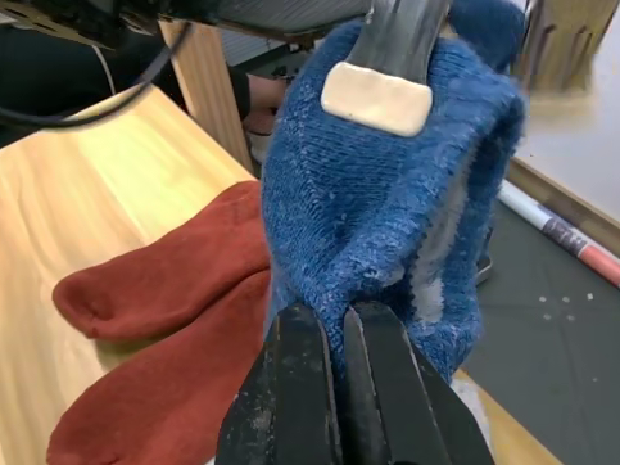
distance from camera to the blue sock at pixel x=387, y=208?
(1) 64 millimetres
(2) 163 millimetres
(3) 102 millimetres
3

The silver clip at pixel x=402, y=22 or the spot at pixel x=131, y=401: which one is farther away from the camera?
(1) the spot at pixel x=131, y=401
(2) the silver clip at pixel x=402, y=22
1

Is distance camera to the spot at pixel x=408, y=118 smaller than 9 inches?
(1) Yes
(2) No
1

